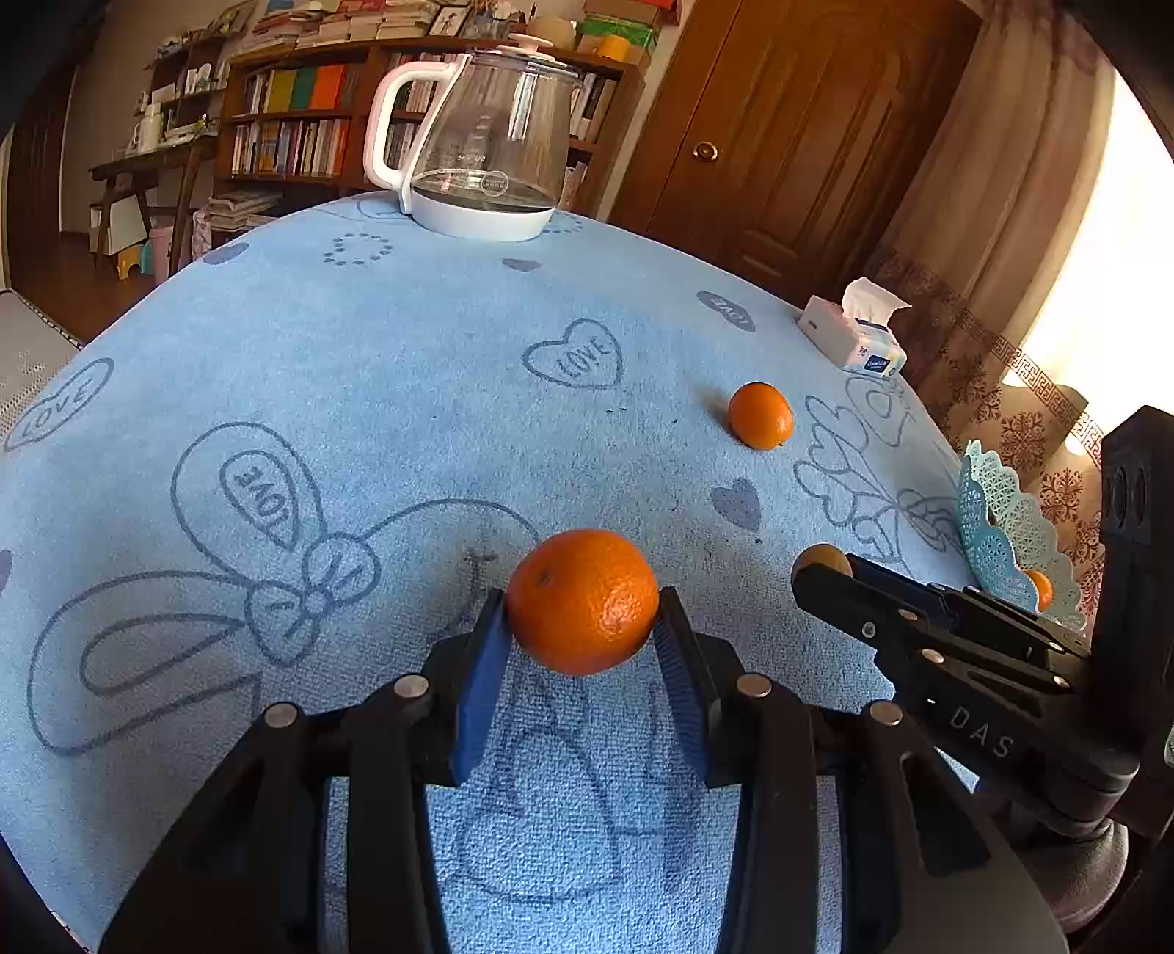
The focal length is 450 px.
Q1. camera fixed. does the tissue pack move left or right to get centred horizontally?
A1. Left

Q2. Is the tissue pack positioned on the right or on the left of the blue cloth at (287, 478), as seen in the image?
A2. Right

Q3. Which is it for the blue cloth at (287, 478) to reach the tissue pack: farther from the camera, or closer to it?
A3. Farther

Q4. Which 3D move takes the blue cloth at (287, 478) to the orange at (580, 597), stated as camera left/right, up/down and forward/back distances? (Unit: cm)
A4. Right by 10.9 cm / down by 2.8 cm / back by 4.2 cm

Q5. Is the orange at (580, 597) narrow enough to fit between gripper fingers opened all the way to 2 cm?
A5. No

